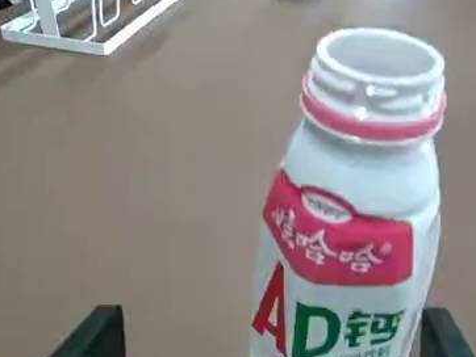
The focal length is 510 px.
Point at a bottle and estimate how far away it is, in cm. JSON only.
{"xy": [342, 288], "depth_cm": 15.4}
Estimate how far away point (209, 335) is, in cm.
28.7
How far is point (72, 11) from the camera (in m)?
0.676
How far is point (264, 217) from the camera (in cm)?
17.1
